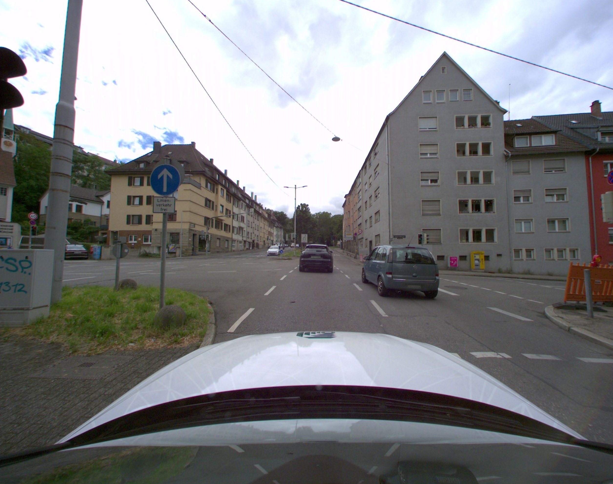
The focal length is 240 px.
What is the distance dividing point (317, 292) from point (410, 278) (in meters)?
2.74

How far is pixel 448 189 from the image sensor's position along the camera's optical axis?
71.1 ft

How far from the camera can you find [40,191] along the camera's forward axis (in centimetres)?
5061

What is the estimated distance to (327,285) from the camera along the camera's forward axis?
8883 mm

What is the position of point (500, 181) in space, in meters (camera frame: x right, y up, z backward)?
(17.83, 5.49, -21.31)

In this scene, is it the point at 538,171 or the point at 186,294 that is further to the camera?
the point at 538,171

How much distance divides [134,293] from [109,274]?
21.4 feet

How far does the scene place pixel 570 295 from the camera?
228 inches

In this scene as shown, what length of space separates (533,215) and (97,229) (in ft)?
204

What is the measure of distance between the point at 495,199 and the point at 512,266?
6.14 metres

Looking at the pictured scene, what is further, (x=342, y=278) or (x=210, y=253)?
(x=210, y=253)

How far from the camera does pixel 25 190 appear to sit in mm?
47605

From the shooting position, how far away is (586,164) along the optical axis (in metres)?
20.4

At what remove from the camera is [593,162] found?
66.8ft

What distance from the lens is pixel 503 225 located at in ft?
69.0

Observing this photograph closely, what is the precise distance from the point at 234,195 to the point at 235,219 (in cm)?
555

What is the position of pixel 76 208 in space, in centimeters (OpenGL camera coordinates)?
(-4743, 675, -4997)

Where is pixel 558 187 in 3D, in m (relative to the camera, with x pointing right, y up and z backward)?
(22.69, 4.84, -20.68)

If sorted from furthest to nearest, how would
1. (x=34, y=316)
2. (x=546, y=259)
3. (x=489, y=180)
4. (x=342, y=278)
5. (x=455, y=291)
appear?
(x=489, y=180) > (x=546, y=259) > (x=342, y=278) > (x=455, y=291) > (x=34, y=316)

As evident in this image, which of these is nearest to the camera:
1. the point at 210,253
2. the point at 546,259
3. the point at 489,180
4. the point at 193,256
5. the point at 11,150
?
the point at 11,150

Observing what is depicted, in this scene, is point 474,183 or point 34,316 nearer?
point 34,316

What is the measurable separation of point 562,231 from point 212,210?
44.1 meters

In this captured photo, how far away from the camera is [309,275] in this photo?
37.6 feet
